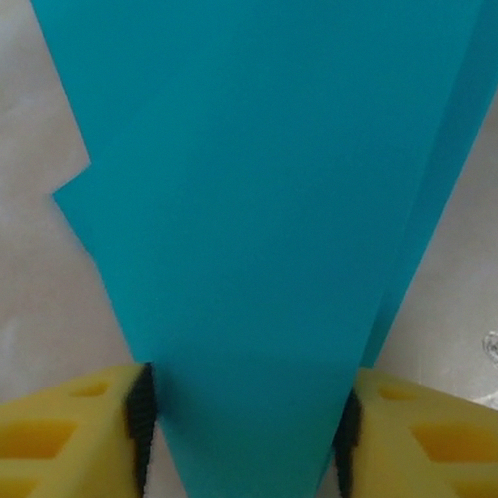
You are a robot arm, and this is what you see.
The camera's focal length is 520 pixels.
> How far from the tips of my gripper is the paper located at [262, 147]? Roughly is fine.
45 mm
